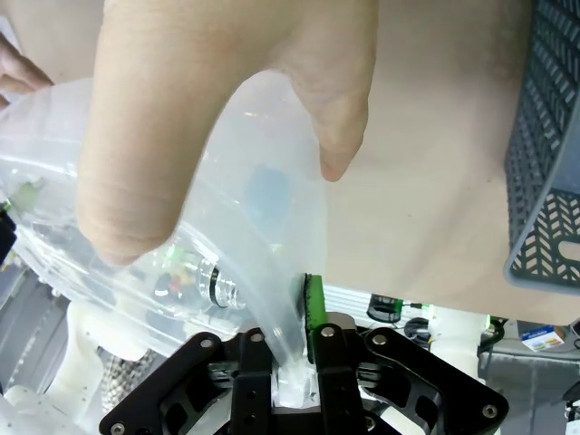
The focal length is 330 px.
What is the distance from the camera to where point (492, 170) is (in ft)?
0.965

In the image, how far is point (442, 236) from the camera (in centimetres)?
39.2

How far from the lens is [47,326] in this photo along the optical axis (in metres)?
3.462

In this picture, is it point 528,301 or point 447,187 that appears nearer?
point 447,187

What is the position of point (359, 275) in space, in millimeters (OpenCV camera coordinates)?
(113, 84, 526)

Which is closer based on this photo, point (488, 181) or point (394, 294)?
point (488, 181)

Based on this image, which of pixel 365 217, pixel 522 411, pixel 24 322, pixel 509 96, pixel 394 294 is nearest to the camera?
pixel 509 96

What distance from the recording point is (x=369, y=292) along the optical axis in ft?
1.820

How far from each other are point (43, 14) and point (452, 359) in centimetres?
90.6

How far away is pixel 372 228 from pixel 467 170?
157 mm

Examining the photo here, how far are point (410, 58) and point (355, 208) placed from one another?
20.8cm

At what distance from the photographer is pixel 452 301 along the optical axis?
495 millimetres

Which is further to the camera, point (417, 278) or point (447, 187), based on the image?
point (417, 278)

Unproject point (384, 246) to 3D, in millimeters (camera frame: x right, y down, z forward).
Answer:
(131, 30, 446)

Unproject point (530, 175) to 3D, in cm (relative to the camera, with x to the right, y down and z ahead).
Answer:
(17.4, -3.6, 19.2)

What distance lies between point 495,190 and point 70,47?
57.0cm

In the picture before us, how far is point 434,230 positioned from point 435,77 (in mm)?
205

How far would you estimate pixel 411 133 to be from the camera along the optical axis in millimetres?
301

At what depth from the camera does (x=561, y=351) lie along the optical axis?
2.090 metres

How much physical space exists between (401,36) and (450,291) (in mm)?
394

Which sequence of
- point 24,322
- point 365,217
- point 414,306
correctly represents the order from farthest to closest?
point 24,322, point 414,306, point 365,217

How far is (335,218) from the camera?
438 millimetres

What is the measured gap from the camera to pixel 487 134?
26.8 cm
